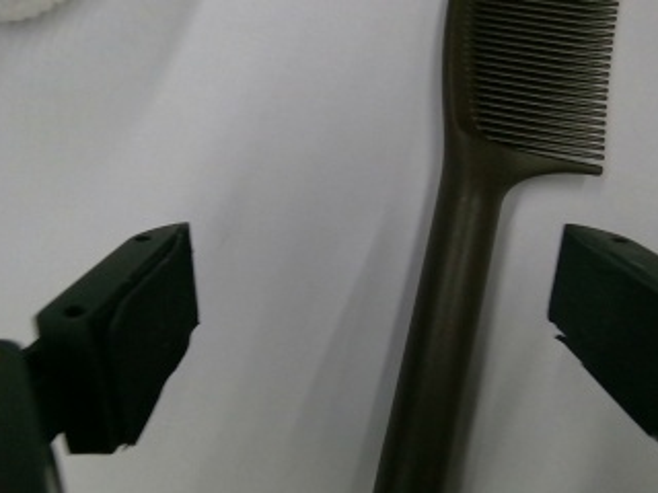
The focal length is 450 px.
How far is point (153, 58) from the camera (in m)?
0.171
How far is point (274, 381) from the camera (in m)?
0.146
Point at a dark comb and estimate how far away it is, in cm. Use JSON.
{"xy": [537, 60], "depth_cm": 13.8}
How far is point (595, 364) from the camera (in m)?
0.085
